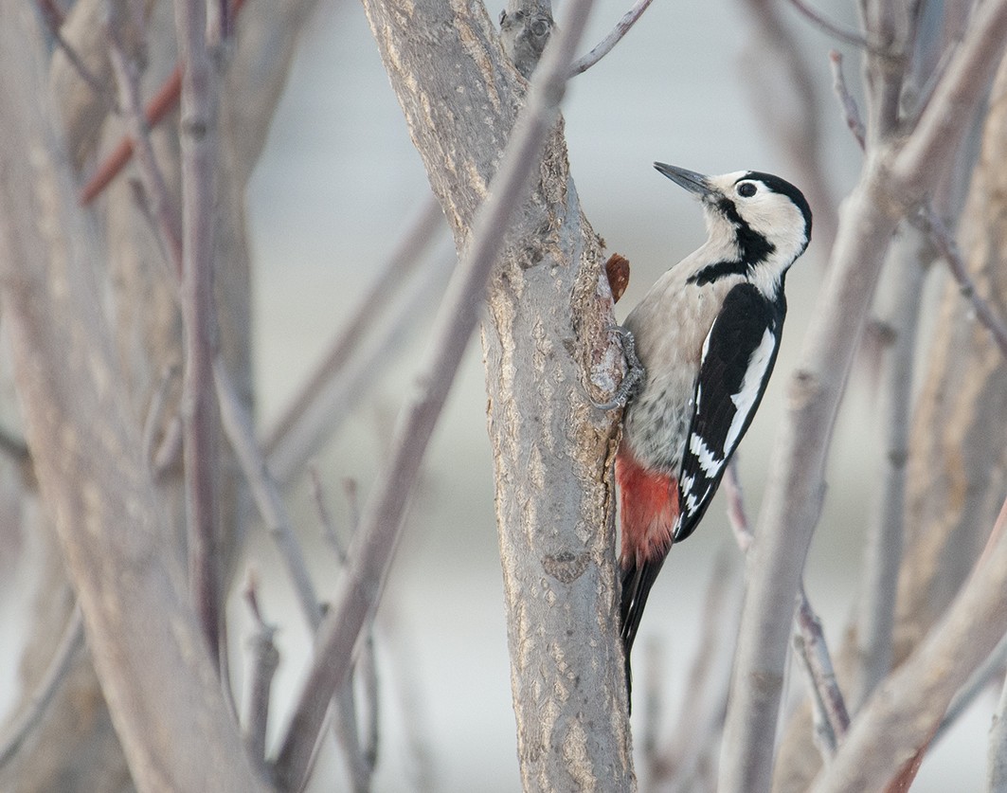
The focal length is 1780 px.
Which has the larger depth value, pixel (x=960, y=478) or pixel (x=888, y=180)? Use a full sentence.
Seen from the camera, of pixel (x=960, y=478) and pixel (x=888, y=180) the further one is pixel (x=960, y=478).
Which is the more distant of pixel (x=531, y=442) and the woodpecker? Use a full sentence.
Of pixel (x=531, y=442) and the woodpecker, the camera is farther from the woodpecker.
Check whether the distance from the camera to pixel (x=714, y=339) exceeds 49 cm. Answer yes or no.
yes
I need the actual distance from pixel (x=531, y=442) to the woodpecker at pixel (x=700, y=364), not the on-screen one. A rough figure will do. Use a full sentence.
The distance from pixel (x=531, y=442) to the woodpecker at pixel (x=700, y=364) is 20 cm.
